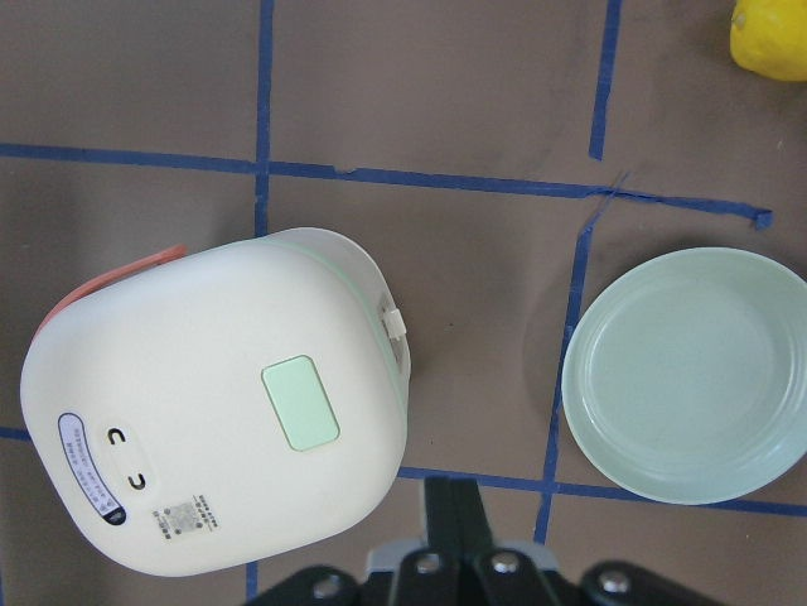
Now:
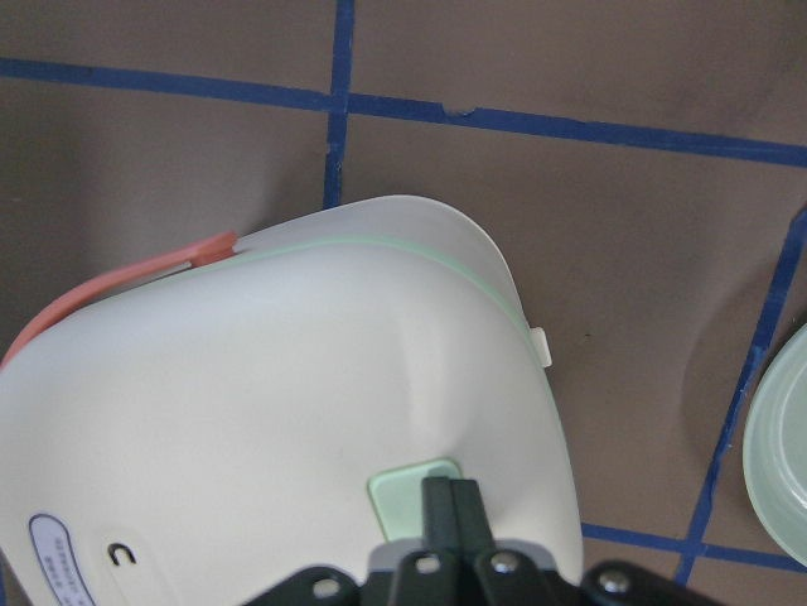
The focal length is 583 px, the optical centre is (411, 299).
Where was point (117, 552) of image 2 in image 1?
[114, 434]
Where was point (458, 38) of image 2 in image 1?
[341, 122]
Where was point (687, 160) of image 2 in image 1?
[502, 197]
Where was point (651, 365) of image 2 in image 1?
[497, 344]
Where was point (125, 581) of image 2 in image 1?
[118, 454]
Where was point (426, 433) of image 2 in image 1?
[290, 341]
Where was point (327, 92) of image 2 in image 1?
[253, 161]
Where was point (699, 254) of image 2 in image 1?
[519, 261]
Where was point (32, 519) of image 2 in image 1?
[60, 417]
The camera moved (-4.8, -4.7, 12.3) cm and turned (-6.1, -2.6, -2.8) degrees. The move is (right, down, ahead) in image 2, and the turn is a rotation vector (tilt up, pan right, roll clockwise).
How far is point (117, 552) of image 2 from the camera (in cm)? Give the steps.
Same point in image 1: (114, 434)
Lens distortion: small
Without the rotation = (114, 434) rotated by (6.1, 2.6, 2.8) degrees = (147, 354)
Parallax in y = 354 − 552 = -198 px
Pixels from centre = 354 − 299 = 55 px
Depth = (focal length × move down − pixels from centre × move ahead) ÷ parallax = (583 × (-4.7) − 55 × 12.3) ÷ (-198) = (-2740.1 − 676.5) ÷ (-198) = -3416.6 ÷ (-198) = 17.3 cm
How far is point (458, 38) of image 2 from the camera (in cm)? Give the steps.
Same point in image 1: (341, 122)
Lens distortion: small
Without the rotation = (341, 122) rotated by (6.1, 2.6, 2.8) degrees = (376, 50)
Parallax in x = 376 − 458 = -82 px
Pixels from centre = 376 − 411 = -35 px
Depth = (focal length × move right − pixels from centre × move ahead) ÷ parallax = (583 × (-4.8) − (-35) × 12.3) ÷ (-82) = (-2798.4 − (-430.5)) ÷ (-82) = -2367.9 ÷ (-82) = 28.9 cm
